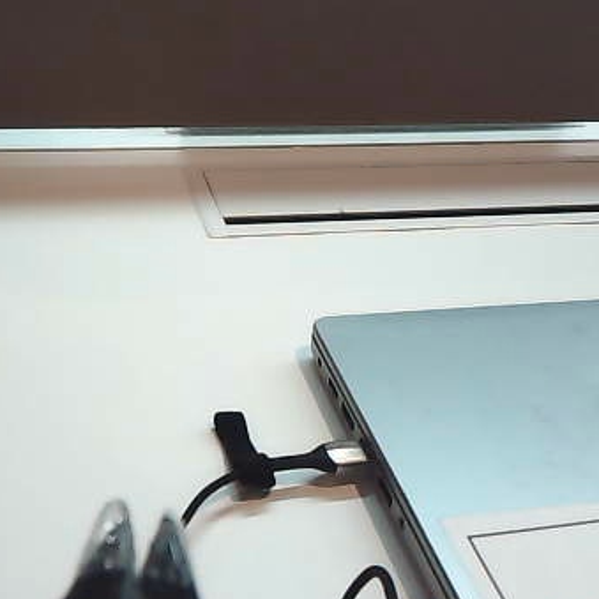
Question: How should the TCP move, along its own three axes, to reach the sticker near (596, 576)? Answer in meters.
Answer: right: 0.134 metres / down: 0.154 metres / forward: 0.116 metres

